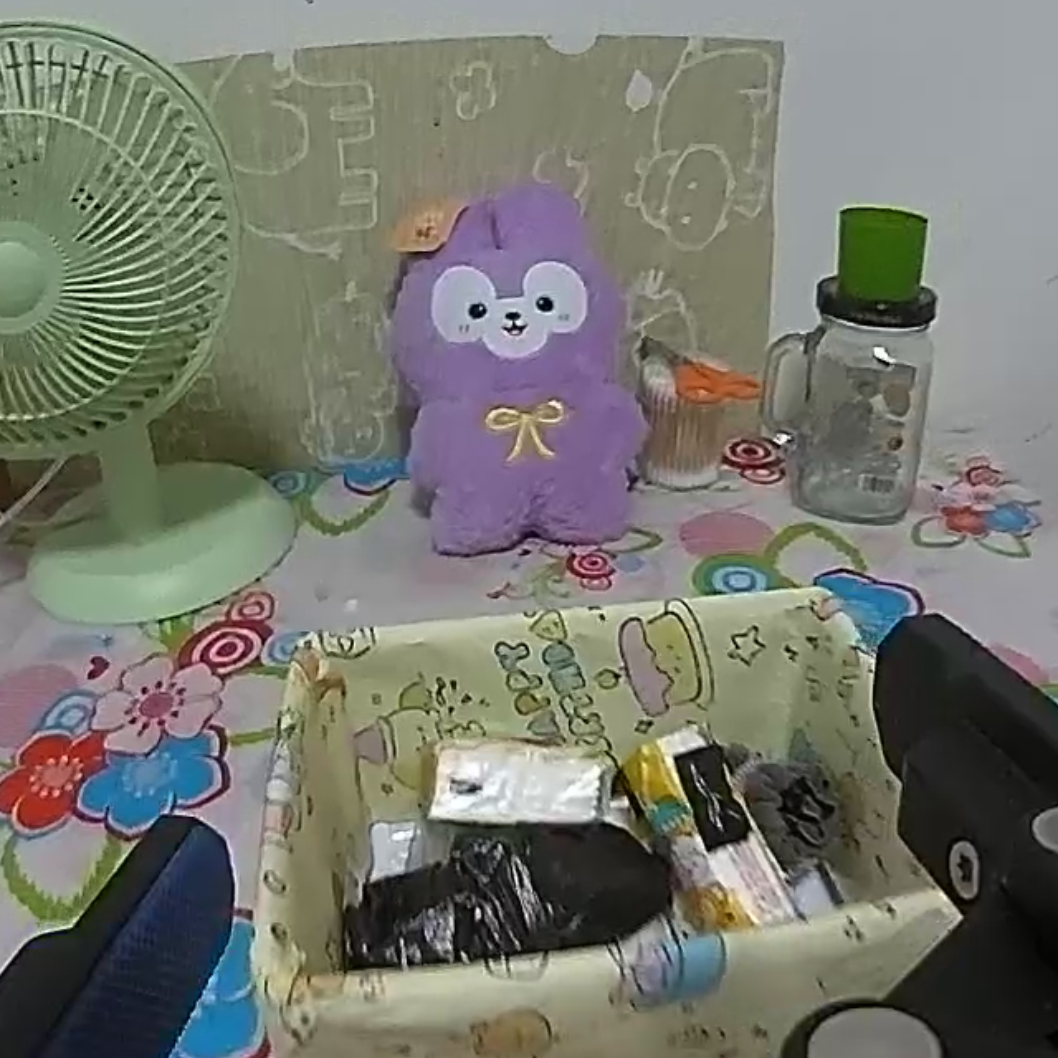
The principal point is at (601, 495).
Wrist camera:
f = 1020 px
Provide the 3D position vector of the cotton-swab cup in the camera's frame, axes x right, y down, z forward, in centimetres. [4.0, -6.9, 63.6]
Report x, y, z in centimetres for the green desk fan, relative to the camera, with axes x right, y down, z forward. [-25.7, -11.3, 38.0]
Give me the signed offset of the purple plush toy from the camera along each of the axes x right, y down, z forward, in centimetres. [-5.9, -8.9, 56.2]
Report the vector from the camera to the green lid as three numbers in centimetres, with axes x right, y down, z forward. [14.8, -16.2, 54.7]
